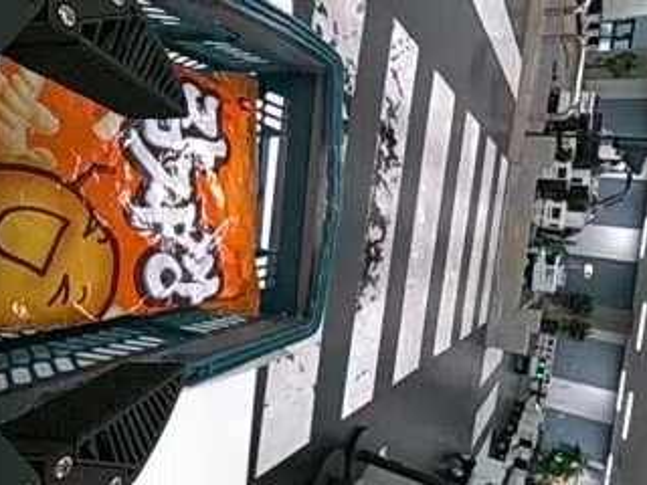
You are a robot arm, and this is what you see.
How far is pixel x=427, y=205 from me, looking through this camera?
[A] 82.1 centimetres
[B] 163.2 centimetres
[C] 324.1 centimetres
[C] 324.1 centimetres
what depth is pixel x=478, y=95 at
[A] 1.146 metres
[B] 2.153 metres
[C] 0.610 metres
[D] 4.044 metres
[D] 4.044 metres
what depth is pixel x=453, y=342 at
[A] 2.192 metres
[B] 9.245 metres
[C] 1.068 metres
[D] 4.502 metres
[D] 4.502 metres
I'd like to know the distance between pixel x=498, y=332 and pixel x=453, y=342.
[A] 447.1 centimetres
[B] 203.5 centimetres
[B] 203.5 centimetres
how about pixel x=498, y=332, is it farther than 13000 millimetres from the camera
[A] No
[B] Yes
[A] No
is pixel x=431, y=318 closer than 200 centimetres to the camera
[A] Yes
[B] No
[B] No
